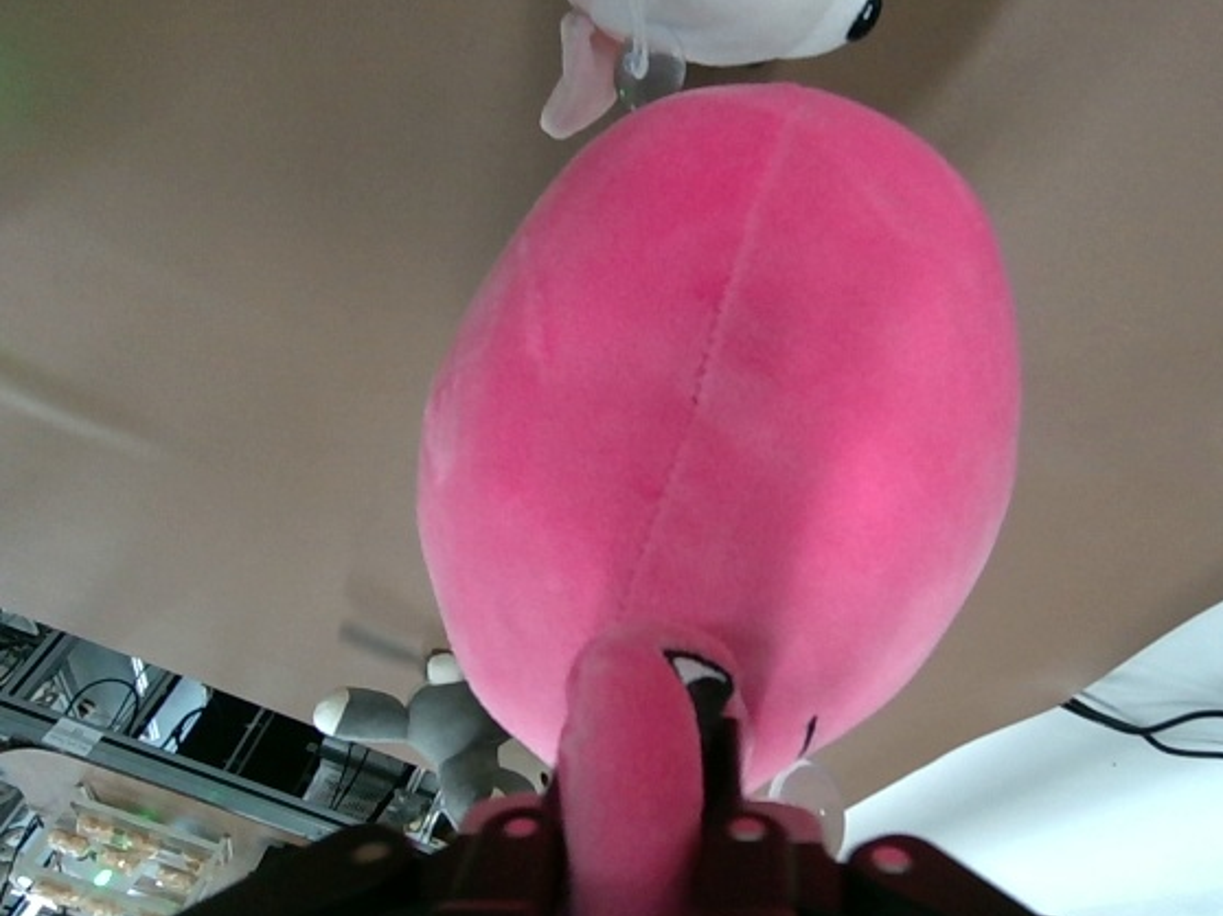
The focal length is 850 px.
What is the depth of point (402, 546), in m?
0.780
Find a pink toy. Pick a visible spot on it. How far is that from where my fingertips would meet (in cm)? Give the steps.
Where the fingertips would meet: pixel (654, 803), depth ~ 16.4 cm
Pink toy: pixel (724, 419), depth ~ 17.1 cm
Forward = object depth - fingertip depth = 17.1 - 16.4 = 0.7 cm
Right of the fingertips ~ 1.4 cm
Down from the fingertips ~ -7.5 cm
Total distance = sqrt(forward**2 + right**2 + down**2) = sqrt(0.7**2 + 1.4**2 + (-7.5)**2) = 7.7 cm
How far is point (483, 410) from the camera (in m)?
0.181
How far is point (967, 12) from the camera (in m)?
0.358
